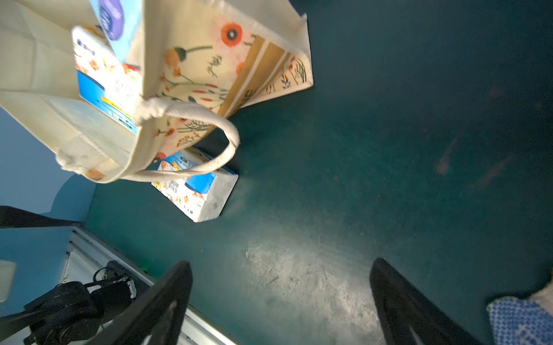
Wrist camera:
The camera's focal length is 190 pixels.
> Is the canvas bag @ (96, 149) less than 600 mm from where the fingers end?
Yes.
